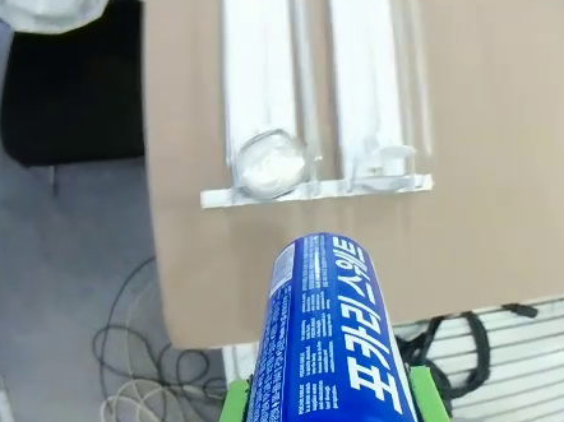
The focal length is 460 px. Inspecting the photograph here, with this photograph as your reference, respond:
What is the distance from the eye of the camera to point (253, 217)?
48.5cm

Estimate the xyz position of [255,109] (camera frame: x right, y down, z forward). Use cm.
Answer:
(-2.8, -10.7, 47.7)

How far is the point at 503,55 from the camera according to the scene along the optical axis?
50.5 centimetres

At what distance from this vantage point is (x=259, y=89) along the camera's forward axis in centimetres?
47.8

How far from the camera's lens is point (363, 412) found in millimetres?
97

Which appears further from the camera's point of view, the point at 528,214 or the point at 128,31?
the point at 128,31

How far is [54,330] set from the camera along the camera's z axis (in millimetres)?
1342

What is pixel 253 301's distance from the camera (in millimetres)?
485

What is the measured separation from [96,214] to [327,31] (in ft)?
3.565

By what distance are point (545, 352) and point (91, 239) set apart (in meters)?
1.256

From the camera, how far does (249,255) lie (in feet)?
1.590

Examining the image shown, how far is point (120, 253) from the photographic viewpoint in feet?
4.461

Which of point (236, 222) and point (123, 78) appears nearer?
point (236, 222)

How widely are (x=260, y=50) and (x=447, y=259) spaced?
0.312m

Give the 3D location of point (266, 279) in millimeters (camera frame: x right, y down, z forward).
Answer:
(-17, 73, 486)

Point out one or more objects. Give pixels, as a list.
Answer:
- blue can (333, 323)

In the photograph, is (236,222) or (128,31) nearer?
(236,222)

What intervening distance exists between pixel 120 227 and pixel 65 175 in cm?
25.0
